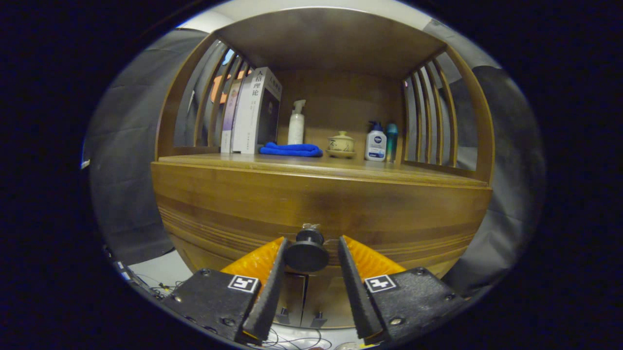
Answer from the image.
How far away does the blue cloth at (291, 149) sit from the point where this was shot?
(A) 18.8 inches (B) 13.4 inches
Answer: B
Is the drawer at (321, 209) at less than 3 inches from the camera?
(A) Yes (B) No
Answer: B
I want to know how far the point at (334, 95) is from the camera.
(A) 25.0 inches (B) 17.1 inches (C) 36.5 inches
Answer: B
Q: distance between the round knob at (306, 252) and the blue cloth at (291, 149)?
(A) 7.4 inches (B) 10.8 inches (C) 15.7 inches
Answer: B
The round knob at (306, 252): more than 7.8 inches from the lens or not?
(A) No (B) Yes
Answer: A
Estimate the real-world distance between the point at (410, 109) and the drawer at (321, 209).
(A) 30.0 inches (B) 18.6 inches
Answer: B
